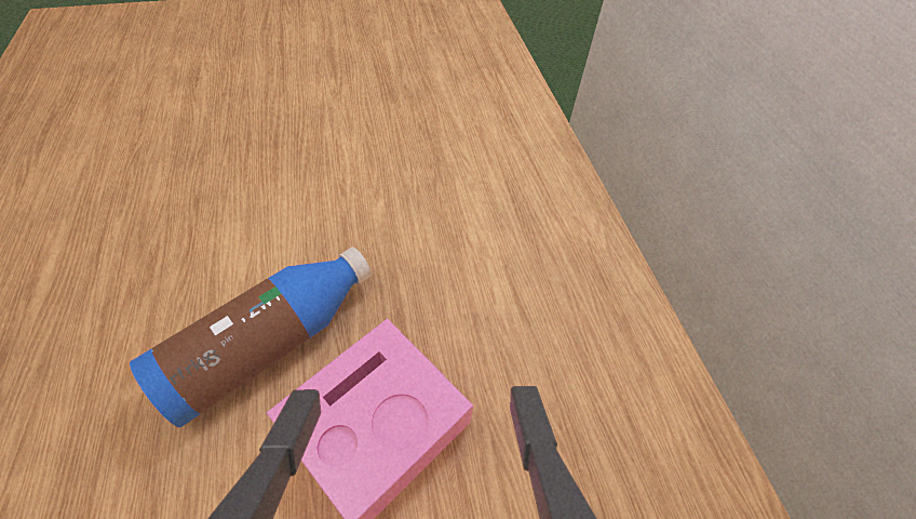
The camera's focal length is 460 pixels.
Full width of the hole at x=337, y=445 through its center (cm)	2.6 centimeters
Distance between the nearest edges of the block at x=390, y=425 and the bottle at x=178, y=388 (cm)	3.6 centimeters
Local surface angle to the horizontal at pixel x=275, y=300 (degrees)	12°
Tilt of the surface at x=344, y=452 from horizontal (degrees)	0°
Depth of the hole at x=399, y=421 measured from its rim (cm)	0.3 centimeters
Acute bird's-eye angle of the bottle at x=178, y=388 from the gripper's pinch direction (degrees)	41°
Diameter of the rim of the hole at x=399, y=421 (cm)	3.8 centimeters
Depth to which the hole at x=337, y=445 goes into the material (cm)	0.4 centimeters
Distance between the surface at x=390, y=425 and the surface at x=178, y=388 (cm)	14.4 centimeters
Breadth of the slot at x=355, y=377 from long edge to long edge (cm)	0.9 centimeters
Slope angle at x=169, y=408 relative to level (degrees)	59°
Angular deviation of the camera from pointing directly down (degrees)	36°
